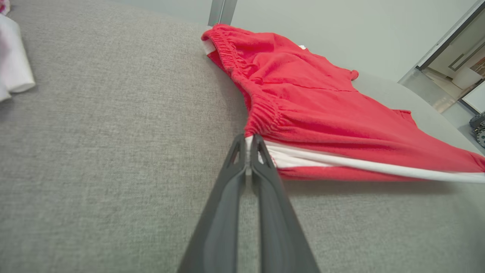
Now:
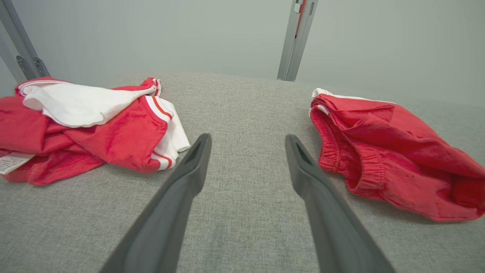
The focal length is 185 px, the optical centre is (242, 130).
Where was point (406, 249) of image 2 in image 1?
[311, 200]
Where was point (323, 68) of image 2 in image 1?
[255, 25]
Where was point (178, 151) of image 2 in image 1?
[10, 92]
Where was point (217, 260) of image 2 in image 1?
[57, 247]
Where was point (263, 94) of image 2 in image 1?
[175, 32]
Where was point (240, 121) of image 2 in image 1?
[132, 58]
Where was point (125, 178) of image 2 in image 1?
out of view
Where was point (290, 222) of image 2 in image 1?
[183, 182]
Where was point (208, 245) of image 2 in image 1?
[44, 227]
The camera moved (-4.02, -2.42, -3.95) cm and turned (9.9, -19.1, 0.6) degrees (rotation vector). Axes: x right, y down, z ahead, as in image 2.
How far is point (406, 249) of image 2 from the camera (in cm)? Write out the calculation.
Match in image 1: (311, 200)
Lens distortion: too large to triangulate
Depth by eye ≈ 14.9 cm
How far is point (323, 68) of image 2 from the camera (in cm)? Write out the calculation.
Match in image 1: (255, 25)
Lens distortion: small
With the camera's turn undone = (255, 25) rotated by (-9.9, 19.1, -0.6) degrees = (316, 57)
Disparity in y = 57 - 68 = -11 px
Pixels from centre = 57 - 130 = -73 px
Depth = (focal length · move down - pixels from centre · move ahead) / disparity = (185 · (-2.42) - (-73) · (-3.95)) / (-11) = (-447.7 - 288.35) / (-11) = -736.05 / (-11) = 66.9 cm
